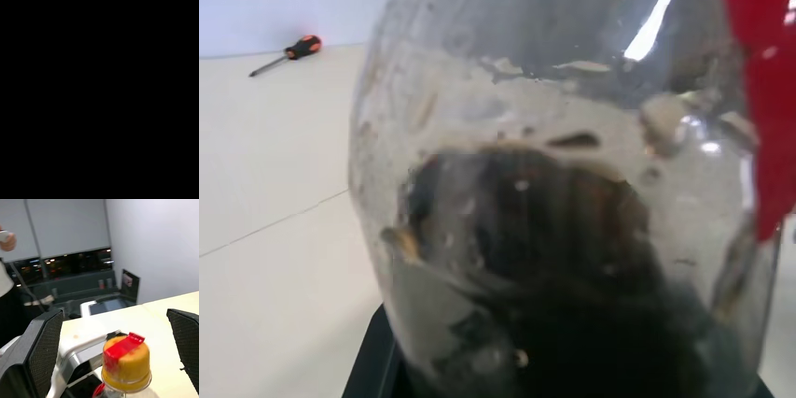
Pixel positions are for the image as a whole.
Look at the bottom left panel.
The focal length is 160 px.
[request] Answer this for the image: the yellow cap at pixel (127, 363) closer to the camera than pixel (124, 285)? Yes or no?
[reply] Yes
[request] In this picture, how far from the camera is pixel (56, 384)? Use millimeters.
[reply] 147 millimeters
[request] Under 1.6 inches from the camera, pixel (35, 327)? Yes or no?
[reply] No
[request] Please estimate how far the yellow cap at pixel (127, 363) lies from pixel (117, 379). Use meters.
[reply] 0.015 meters
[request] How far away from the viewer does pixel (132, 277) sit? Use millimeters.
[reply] 926 millimeters
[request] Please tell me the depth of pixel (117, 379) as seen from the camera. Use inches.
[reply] 4.3 inches
